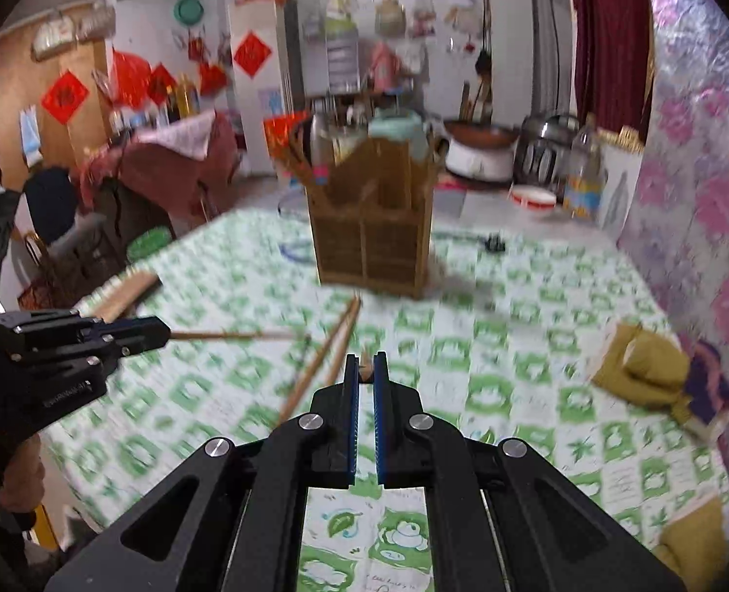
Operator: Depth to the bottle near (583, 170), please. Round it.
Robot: 0.56 m.
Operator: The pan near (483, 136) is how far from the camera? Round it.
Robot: 0.72 m.
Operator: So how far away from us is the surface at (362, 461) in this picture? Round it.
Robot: 0.21 m.
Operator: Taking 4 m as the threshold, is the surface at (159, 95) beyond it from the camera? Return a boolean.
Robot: False
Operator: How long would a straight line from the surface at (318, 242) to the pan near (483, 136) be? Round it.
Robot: 0.64 m.
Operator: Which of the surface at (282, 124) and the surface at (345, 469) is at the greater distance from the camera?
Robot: The surface at (282, 124).
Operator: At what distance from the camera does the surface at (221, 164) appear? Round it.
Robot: 1.78 m.
